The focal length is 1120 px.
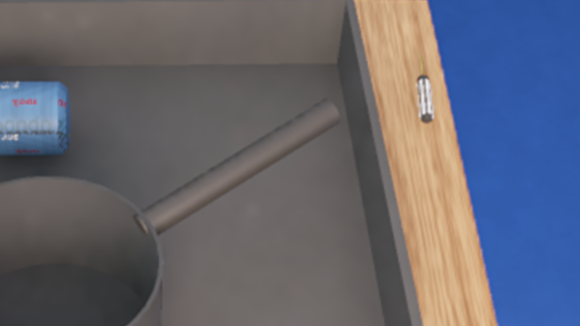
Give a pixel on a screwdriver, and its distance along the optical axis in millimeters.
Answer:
(424, 95), 1045 millimeters

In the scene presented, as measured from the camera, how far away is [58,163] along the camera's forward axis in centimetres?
95.8

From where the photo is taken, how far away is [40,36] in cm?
102.7

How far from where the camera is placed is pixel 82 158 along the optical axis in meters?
0.965

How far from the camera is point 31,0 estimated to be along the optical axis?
1.003 m

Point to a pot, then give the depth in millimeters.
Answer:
(65, 291), 851 millimeters

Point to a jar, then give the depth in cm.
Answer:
(10, 118), 91.8 cm

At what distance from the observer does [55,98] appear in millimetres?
926

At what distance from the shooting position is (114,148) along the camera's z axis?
97.6cm
